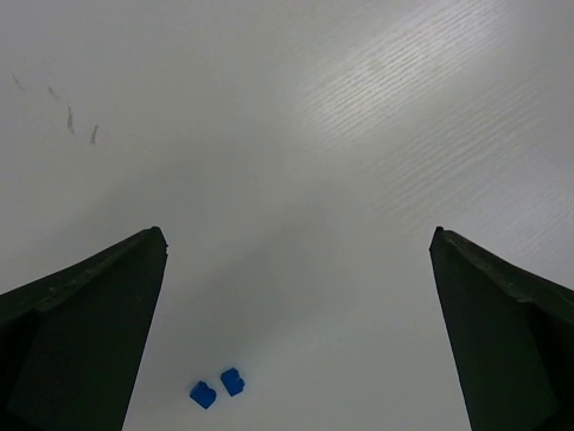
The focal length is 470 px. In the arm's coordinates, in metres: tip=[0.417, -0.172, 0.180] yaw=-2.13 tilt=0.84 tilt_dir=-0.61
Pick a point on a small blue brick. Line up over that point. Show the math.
Small blue brick: pixel (233, 381)
Going straight down, the gripper lands at: (293, 201)
Gap right in the image ≈ -0.043 m
Gap up in the image ≈ -0.125 m
Image right, in the arm's axes = (cos(yaw), sin(yaw)) = (cos(-2.13), sin(-2.13)) = (-0.531, -0.848)
Image up, in the arm's axes = (-sin(yaw), cos(yaw)) = (0.848, -0.531)
Move = gap right · image right + gap up · image up = -0.043 · (-0.531, -0.848) + (-0.125) · (0.848, -0.531) = (-0.083, 0.103) m
Goal = tip + move = (0.417, -0.172) + (-0.083, 0.103) = (0.334, -0.069) m
Length of the move = √((-0.083)² + 0.103²) = 0.132 m
Lined up to begin with (within 0.02 m)? 0.132 ≥ 0.02, so no
